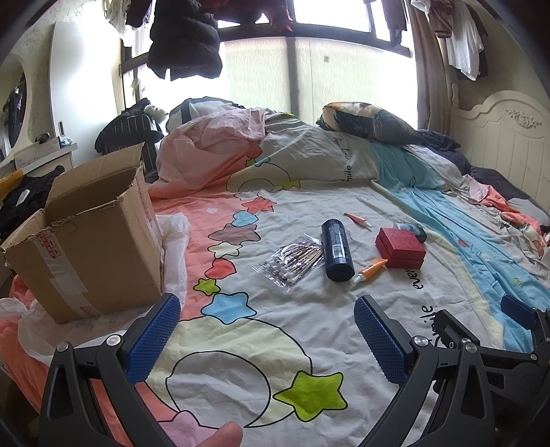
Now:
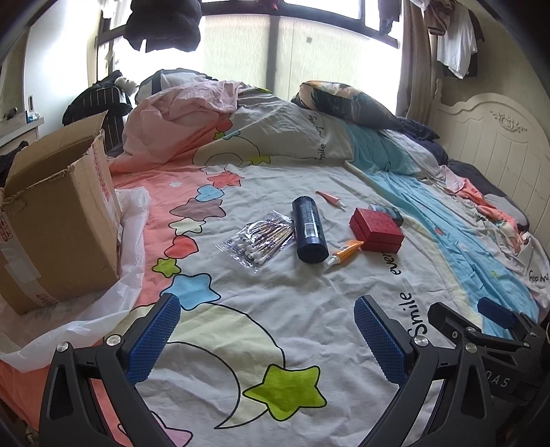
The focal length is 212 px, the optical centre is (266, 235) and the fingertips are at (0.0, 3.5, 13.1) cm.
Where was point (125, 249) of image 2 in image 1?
[168, 270]
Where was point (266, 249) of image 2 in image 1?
[298, 270]
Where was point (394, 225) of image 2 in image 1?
[417, 242]
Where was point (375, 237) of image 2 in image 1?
[399, 255]
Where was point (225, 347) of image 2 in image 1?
[259, 356]
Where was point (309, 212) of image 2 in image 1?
[336, 234]
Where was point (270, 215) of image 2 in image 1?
[301, 238]
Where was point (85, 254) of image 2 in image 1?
[133, 274]
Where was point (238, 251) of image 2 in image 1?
[272, 272]
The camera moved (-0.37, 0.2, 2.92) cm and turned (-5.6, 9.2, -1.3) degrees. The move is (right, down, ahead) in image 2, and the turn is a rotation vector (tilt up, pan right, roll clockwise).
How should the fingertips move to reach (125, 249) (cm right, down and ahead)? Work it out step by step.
In image 1: (168, 270)
Lens distortion: too large to triangulate
Depth by eye ≈ 23.7 cm
Right of the camera ≈ -18.8 cm
Down from the camera ≈ 1.8 cm
Offset = (right, down, depth) - fingertips = (-18.8, 1.8, 23.7) - (0.0, 3.5, 13.1) = (-18.8, -1.7, 10.6) cm
Between the fingers? no
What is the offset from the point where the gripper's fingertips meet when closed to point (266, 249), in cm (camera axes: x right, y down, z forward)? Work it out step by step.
In image 1: (298, 270)
Lens distortion: small
Corrected for the turn = (298, 270) rotated by (5.6, -9.2, 1.3) degrees = (263, 249)
Shift in x = 263 - 266 = -3 px, too small to triangulate
Depth by eye ≈ 27.6 cm
Right of the camera = (x - centre x) * depth / focal length = (266 - 266) * 27.6 / 212 = 0.0 cm
Down from the camera = (y - centre y) * depth / focal length = (249 - 235) * 27.6 / 212 = 1.8 cm
Offset = (right, down, depth) - fingertips = (0.0, 1.8, 27.6) - (0.0, 3.5, 13.1) = (0.0, -1.7, 14.5) cm
Between the fingers? no
